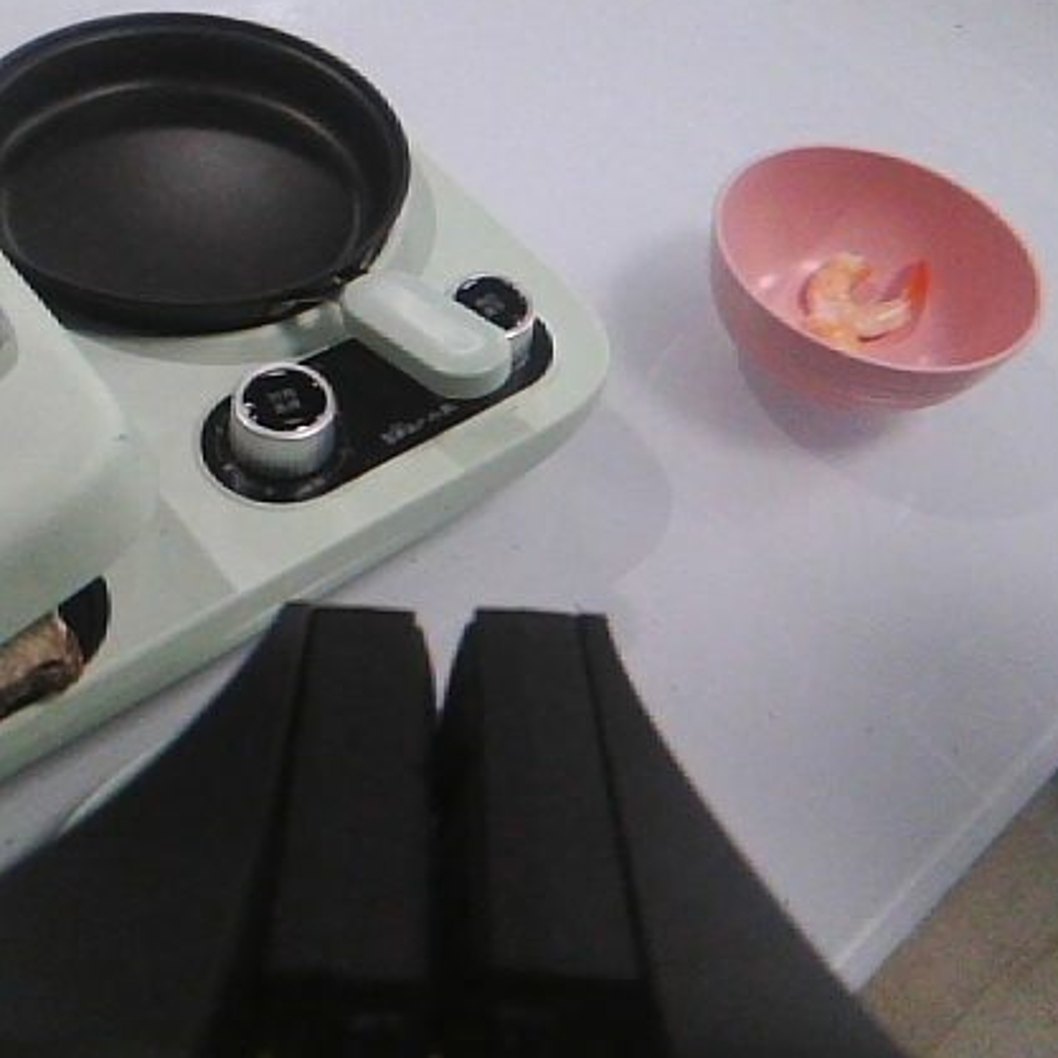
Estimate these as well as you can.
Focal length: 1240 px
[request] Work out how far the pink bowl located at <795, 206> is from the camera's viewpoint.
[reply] 558 millimetres.
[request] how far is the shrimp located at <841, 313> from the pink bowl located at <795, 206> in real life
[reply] 52 millimetres.
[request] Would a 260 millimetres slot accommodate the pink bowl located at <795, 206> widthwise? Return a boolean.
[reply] True
